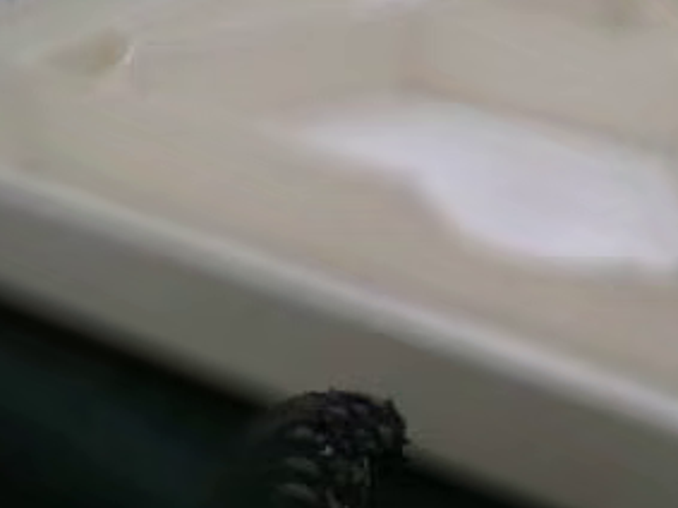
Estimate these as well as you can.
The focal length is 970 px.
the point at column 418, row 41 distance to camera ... 317 mm.
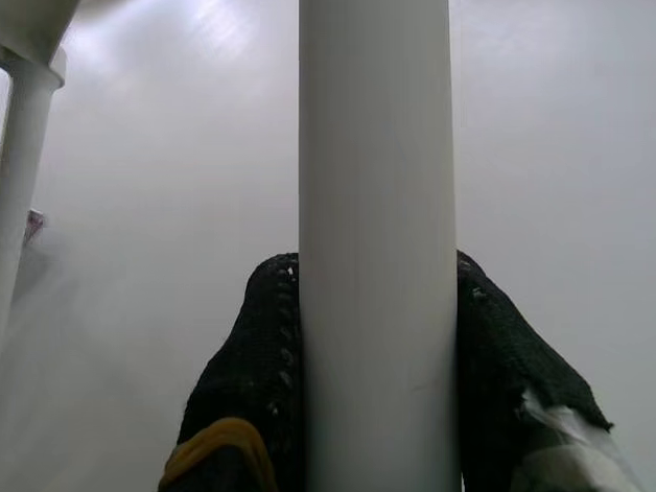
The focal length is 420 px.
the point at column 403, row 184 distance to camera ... 66 mm.
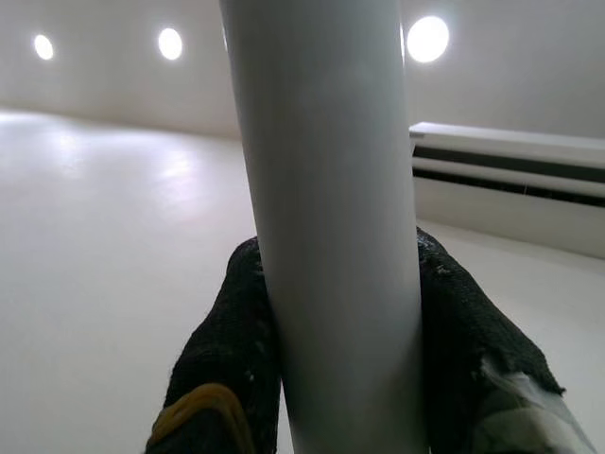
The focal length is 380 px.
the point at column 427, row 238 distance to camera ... 77 mm.
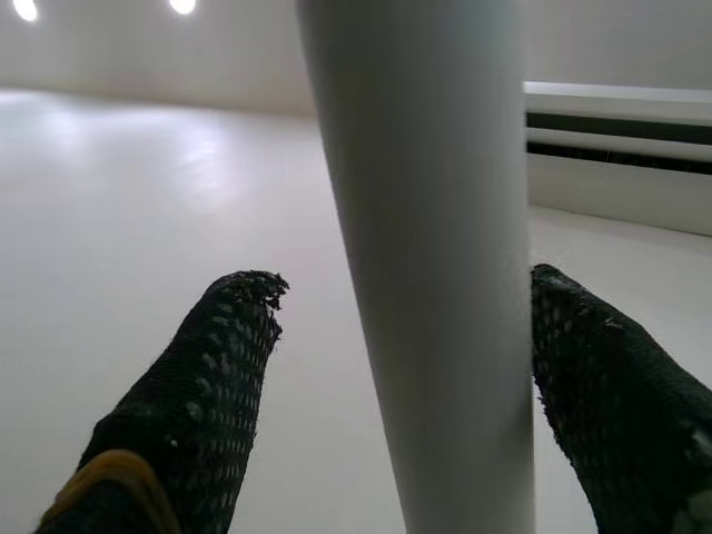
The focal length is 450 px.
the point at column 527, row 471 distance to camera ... 88 mm.
